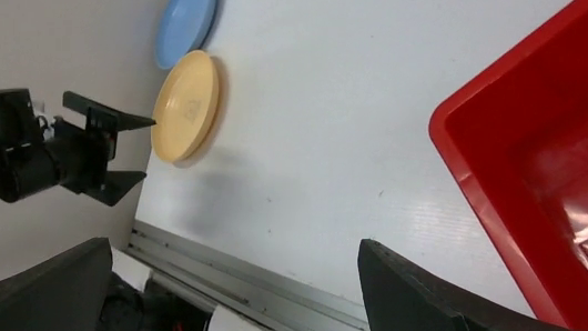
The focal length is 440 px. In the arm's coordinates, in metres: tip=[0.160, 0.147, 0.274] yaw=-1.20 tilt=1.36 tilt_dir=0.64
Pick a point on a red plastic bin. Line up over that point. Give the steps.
Red plastic bin: pixel (514, 134)
Spot straight below the gripper: (537, 303)
Error right in the picture ≈ 0.017 m (measured parallel to the ground, though from here the point appears left of the landing spot)
Error up in the picture ≈ 0.116 m
Picture right, in the arm's axes = (cos(yaw), sin(yaw)) = (cos(-1.20), sin(-1.20)) = (0.362, -0.932)
Picture up, in the arm's axes = (-sin(yaw), cos(yaw)) = (0.932, 0.362)
Move = error right · picture right + error up · picture up = 0.017 · (0.362, -0.932) + 0.116 · (0.932, 0.362) = (0.114, 0.026) m
Goal = tip + move = (0.160, 0.147) + (0.114, 0.026) = (0.274, 0.173) m
Length of the move = √(0.114² + 0.026²) = 0.117 m
Lined up to begin with (within 0.02 m)? 0.117 ≥ 0.02, so no
